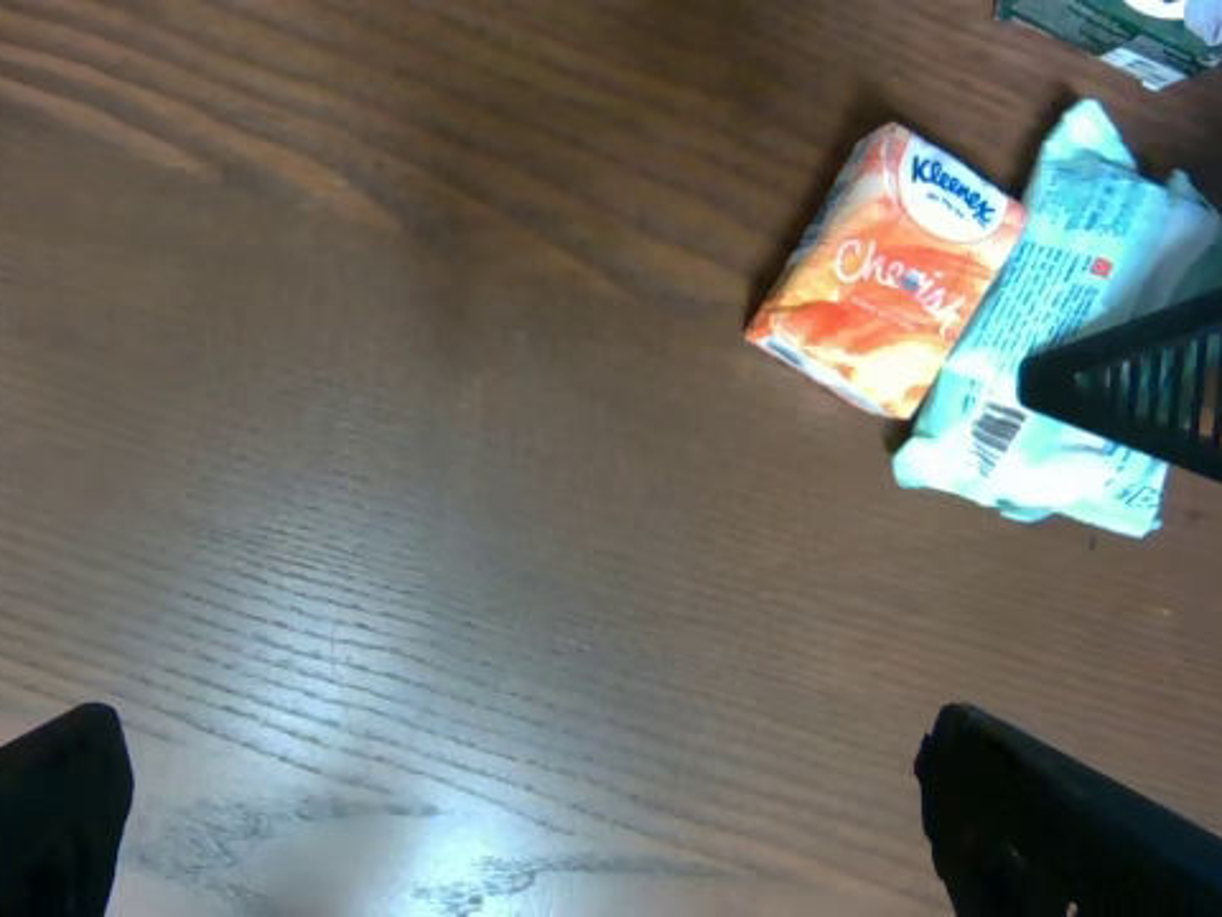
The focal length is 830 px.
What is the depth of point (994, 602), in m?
0.288
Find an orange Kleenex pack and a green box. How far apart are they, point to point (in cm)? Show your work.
Orange Kleenex pack: at (899, 258), depth ≈ 24.1 cm
Green box: at (1159, 39), depth ≈ 24.8 cm
Gap across the image ≈ 10.8 cm
Depth gap = 24.8 - 24.1 = 0.7 cm
Straight-line distance = sqrt(gap across the image^2 + depth gap^2) = sqrt(10.8^2 + 0.7^2) = 10.8 cm
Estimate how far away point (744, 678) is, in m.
0.283
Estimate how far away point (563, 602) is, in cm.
27.5
